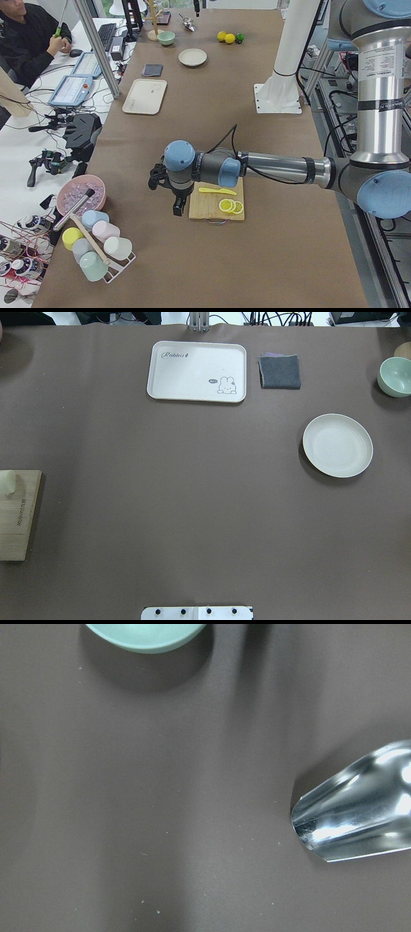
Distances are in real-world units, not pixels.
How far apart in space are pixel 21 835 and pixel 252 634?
0.312m

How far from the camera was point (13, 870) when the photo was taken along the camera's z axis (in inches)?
12.12

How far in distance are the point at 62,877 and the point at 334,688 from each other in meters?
0.338

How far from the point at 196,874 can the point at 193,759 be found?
118 millimetres

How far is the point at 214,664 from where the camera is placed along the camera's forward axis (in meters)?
0.297

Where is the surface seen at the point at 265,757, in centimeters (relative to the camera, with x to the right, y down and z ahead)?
(6.0, -2.0, 30.0)

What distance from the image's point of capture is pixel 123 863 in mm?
307

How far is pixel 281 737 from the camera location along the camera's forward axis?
11.78 inches

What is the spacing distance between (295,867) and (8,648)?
367mm

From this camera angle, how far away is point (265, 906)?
0.307m

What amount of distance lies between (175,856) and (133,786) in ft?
0.276

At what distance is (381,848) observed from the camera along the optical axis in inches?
11.42

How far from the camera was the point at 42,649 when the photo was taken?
29.8cm

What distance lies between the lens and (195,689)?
298mm

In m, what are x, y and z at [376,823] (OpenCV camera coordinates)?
(0.164, 0.044, 0.285)

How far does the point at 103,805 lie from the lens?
30.4 centimetres

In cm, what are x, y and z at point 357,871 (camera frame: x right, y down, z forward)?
(15.6, 9.8, 30.4)

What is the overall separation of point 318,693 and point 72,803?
0.895 ft
